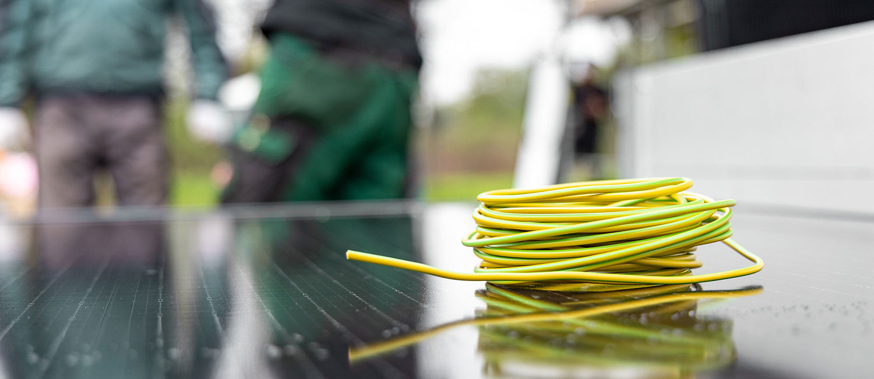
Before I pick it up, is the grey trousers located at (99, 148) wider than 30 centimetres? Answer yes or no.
Yes
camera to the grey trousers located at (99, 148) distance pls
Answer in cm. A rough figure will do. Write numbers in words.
Three hundred eighteen centimetres
